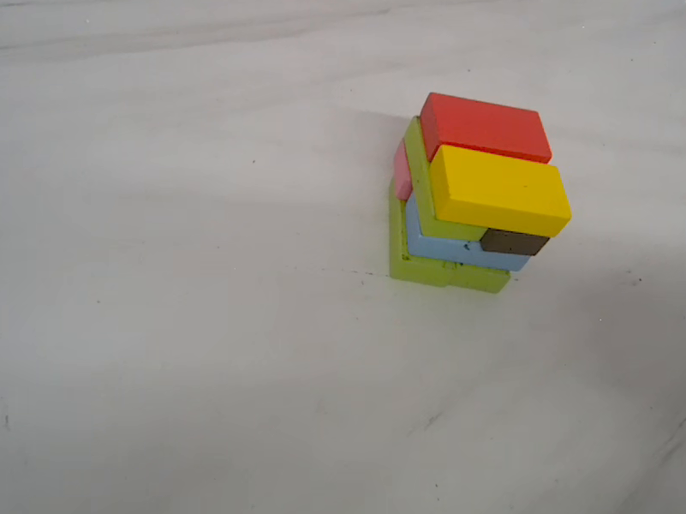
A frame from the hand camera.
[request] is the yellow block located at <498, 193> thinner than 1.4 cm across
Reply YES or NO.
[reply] NO.
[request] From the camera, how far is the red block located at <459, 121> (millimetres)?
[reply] It's 274 mm away.
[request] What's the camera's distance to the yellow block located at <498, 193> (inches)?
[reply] Close to 10.1 in.
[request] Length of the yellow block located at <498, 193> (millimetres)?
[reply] That's around 65 mm.
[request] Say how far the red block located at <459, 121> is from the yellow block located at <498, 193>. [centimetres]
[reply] ~4.1 cm
